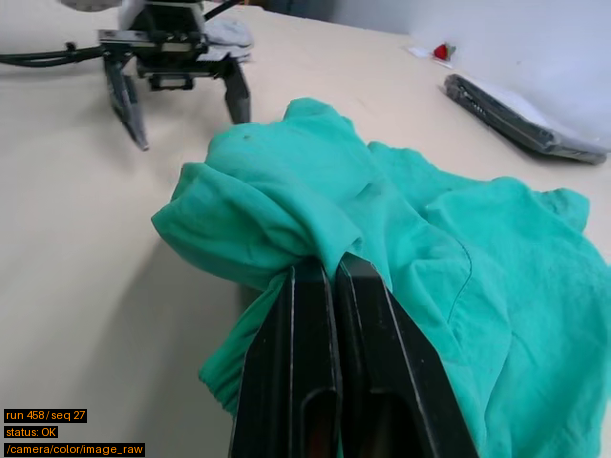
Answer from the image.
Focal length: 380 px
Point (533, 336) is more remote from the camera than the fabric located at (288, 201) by 11.2 cm.
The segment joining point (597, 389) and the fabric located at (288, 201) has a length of 19.7 cm.
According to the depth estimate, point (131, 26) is 28.4 cm from the camera.
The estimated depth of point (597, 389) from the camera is 18.5 cm.
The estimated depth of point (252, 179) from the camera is 10.5 cm.
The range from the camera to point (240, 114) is 30.4 cm.
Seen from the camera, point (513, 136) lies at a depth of 56.3 cm.
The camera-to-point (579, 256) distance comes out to 27.3 cm.
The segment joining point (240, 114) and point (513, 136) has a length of 45.3 cm.
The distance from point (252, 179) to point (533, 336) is 18.9 cm.
